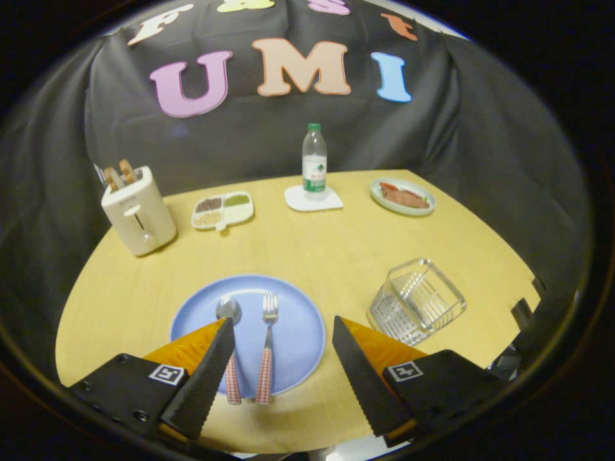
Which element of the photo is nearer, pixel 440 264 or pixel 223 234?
pixel 440 264

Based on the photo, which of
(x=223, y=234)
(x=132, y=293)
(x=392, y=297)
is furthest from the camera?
(x=223, y=234)

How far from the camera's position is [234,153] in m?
0.666

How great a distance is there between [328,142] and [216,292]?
0.691m

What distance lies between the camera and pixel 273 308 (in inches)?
10.87

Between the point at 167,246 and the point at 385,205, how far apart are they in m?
0.552

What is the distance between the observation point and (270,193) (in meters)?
0.611

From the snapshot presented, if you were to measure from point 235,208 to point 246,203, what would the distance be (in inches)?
1.42

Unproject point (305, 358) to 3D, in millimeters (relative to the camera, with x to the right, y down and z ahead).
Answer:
(2, 176, 208)

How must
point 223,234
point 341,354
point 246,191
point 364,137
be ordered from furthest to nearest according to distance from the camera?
point 364,137
point 246,191
point 223,234
point 341,354

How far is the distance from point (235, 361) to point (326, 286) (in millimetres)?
189

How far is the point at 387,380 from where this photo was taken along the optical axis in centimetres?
6.1

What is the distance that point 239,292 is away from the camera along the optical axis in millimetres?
297

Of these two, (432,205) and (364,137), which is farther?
(364,137)

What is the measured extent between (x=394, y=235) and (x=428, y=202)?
0.224 m

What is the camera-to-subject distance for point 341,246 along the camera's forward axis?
408mm

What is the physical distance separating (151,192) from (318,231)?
1.193 ft

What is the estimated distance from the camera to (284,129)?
65.7 centimetres

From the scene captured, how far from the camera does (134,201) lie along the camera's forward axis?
0.301 metres

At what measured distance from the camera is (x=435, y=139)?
0.780 m

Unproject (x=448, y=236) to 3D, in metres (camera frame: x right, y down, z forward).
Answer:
(0.346, 0.012, 0.431)

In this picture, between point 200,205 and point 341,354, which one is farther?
point 200,205

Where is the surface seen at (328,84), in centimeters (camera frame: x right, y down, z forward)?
(9.5, -60.3, 57.8)
